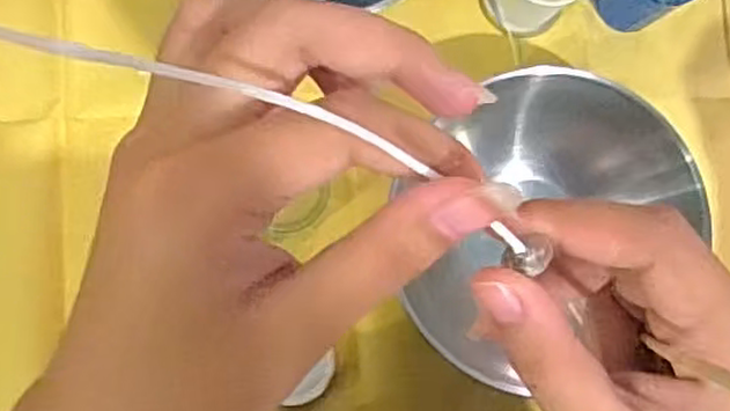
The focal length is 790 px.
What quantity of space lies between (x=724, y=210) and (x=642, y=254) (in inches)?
23.79

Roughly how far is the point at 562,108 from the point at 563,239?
405 mm

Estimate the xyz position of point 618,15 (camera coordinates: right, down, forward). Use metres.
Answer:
(0.220, -0.164, 0.678)

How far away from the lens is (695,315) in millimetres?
180

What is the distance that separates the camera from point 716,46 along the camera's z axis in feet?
2.288

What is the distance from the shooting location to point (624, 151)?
22.58 inches

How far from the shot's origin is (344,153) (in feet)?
0.557

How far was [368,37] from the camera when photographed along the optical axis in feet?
0.597

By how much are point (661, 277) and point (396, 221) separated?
6.5cm

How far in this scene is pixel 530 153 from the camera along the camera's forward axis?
58.9 centimetres

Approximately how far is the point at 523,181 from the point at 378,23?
1.409 ft

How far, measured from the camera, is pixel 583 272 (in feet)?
0.678

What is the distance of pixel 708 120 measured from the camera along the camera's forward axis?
0.730 meters

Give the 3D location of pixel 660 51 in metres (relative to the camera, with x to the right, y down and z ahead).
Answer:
(0.258, -0.134, 0.679)

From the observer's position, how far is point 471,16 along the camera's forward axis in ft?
2.237

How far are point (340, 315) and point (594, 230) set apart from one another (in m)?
0.064

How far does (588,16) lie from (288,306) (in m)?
0.579

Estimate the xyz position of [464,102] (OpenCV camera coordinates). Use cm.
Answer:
(2.4, -2.4, 18.9)
